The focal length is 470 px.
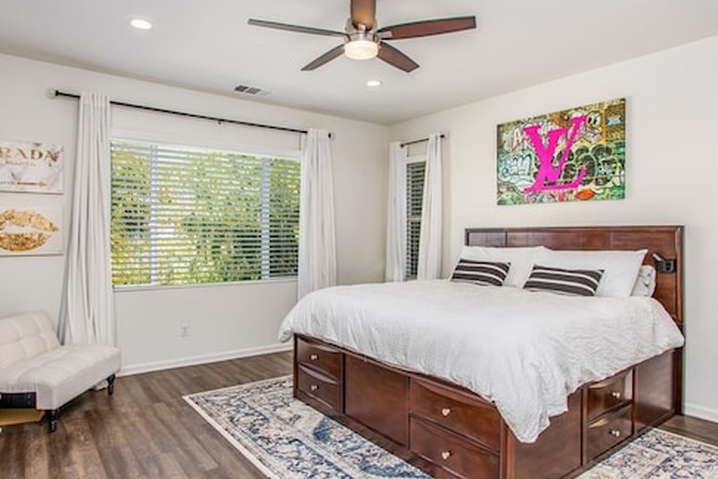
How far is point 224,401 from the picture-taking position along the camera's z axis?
146 inches

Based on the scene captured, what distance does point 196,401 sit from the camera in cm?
371

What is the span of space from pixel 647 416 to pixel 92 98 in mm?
5071

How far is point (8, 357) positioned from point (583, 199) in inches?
185

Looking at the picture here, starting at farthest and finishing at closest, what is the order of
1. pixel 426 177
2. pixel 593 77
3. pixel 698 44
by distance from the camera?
1. pixel 426 177
2. pixel 593 77
3. pixel 698 44

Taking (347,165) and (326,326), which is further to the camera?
(347,165)

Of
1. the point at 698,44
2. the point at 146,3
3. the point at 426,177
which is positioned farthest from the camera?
the point at 426,177

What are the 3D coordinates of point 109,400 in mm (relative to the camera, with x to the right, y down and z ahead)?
(-2000, 1291, 3743)

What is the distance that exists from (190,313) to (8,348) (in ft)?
5.44

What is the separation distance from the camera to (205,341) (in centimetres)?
490

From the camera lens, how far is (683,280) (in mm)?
3471

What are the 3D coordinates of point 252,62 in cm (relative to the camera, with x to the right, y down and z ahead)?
(-89, -148, 394)

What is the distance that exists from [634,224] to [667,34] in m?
1.41

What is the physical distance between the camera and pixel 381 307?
9.74ft

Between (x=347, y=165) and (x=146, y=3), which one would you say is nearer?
(x=146, y=3)

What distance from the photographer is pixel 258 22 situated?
2510mm

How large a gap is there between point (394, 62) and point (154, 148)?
2813 millimetres

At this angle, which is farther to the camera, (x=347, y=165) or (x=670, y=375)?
(x=347, y=165)

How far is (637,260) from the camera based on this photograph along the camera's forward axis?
3.42m

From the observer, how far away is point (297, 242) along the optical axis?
5.55 metres

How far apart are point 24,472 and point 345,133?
456 centimetres

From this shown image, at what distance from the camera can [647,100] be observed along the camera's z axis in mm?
3712

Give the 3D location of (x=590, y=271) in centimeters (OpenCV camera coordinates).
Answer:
(171, 24, 344)
